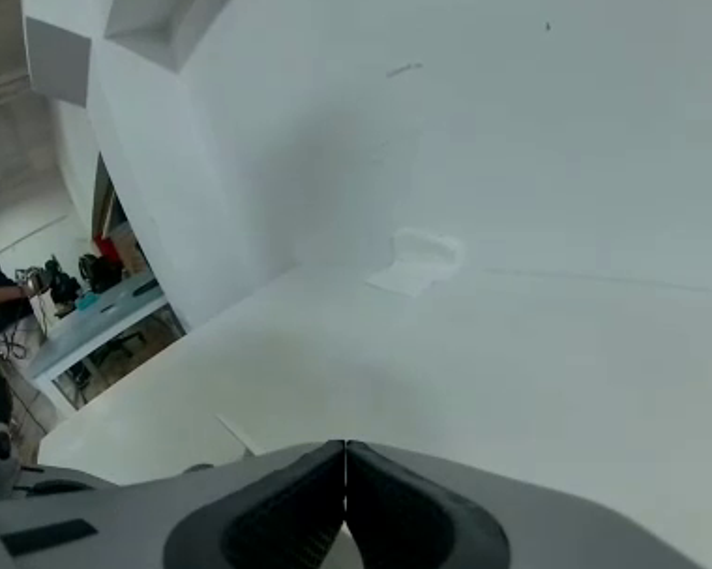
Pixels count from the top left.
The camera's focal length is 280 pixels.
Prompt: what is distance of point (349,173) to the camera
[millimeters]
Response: 445

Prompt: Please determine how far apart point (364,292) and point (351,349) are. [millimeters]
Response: 133

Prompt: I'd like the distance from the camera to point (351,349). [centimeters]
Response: 31.3

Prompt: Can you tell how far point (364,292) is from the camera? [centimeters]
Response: 43.0

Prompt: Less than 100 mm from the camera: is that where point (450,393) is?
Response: no

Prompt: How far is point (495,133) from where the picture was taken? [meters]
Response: 0.292

